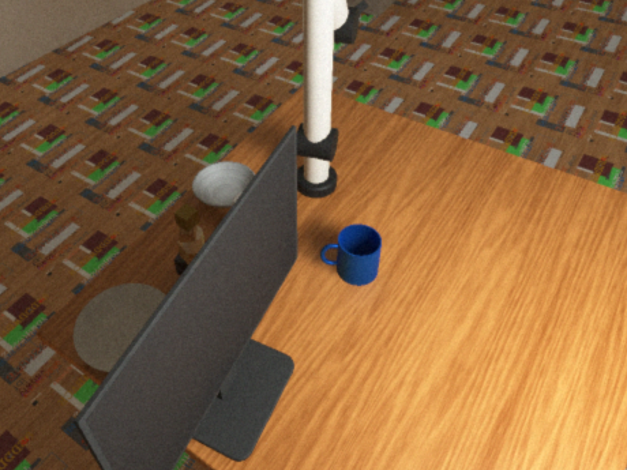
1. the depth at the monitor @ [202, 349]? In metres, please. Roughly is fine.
0.9 metres from the camera.
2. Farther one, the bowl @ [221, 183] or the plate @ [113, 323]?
I think the bowl.
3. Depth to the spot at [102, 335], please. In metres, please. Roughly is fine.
Somewhere near 1.2 metres.
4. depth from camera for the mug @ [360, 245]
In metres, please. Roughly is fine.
Roughly 1.3 metres from the viewpoint.
